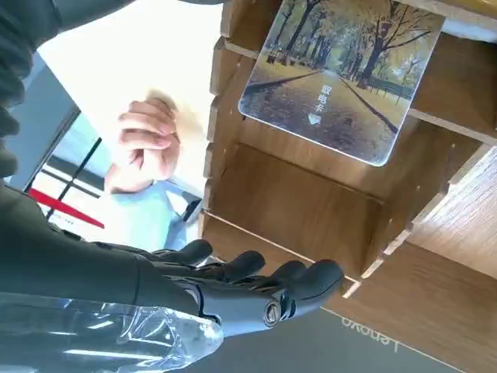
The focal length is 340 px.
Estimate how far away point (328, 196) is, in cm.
21.7
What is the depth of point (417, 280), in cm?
22.3
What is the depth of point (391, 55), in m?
0.128
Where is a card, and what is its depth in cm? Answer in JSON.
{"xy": [338, 70], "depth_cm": 13.2}
